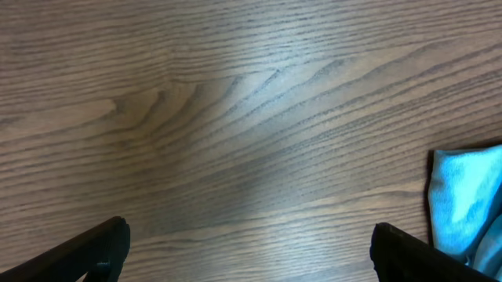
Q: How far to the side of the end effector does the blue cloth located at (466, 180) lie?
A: Around 0.188 m right.
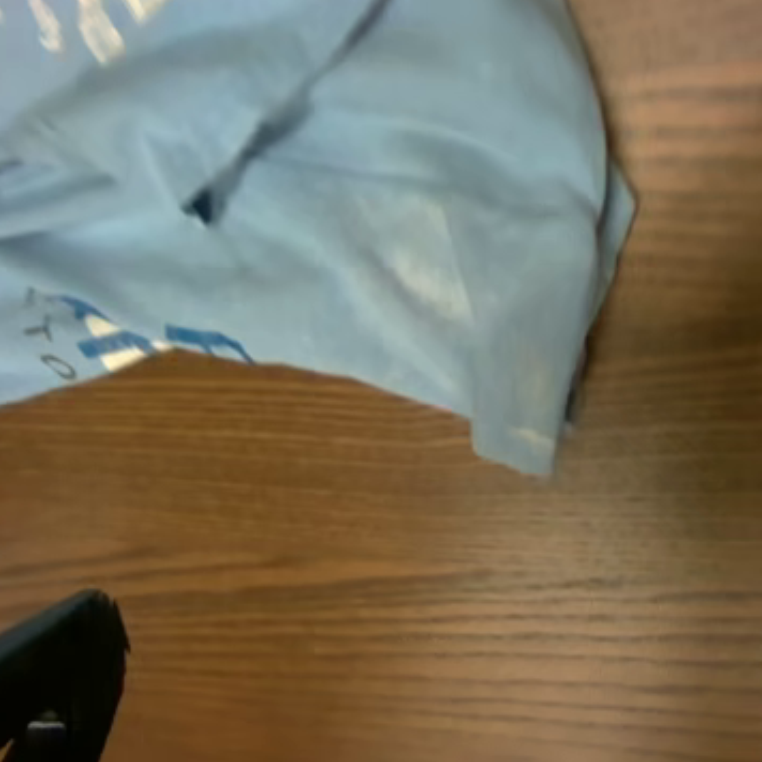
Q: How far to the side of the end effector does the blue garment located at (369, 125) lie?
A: Around 0.025 m left.
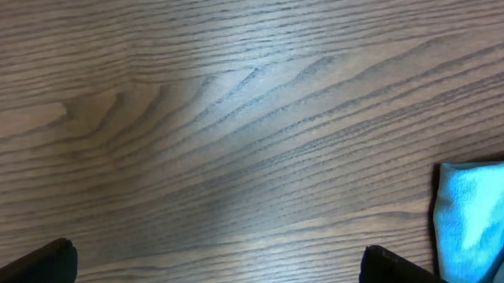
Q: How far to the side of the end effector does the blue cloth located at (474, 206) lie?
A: Around 0.188 m right.
